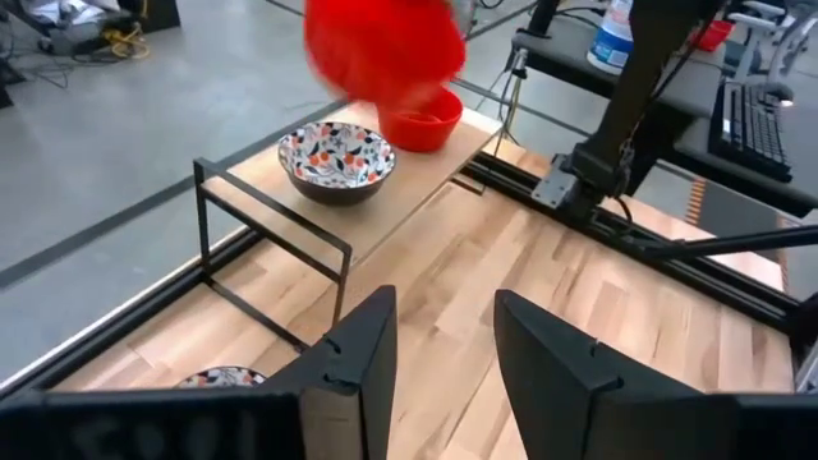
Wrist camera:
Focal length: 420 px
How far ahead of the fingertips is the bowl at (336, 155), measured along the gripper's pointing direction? 41.1 centimeters.
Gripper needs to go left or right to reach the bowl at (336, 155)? Left.
